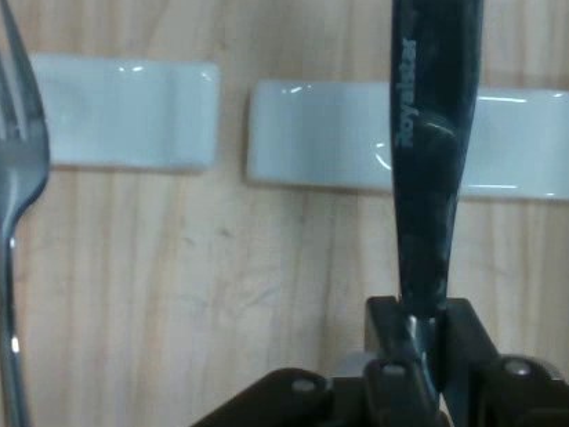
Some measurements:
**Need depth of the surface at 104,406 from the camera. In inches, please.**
10.2 in.

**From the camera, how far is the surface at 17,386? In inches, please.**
10.1 in.

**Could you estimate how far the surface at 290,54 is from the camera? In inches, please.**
9.9 in.

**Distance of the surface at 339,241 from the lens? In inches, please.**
10.1 in.

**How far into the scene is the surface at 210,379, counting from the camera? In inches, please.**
10.2 in.

